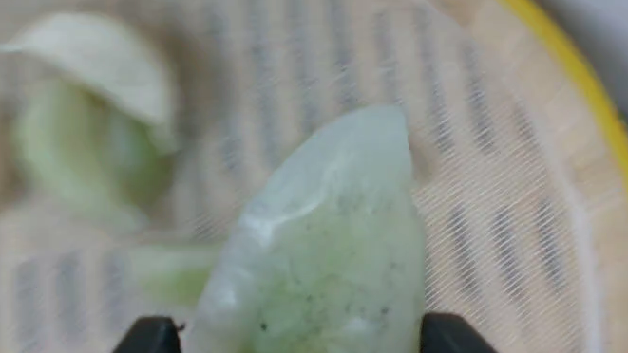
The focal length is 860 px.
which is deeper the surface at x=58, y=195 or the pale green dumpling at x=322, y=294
The surface at x=58, y=195.

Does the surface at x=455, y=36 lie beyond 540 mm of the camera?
No.

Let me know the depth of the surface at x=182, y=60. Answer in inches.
11.3 in.

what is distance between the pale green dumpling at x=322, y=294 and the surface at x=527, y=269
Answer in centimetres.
17.9 cm.

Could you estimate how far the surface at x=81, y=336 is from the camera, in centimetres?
27.7 cm.

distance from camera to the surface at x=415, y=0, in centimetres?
28.4 cm.

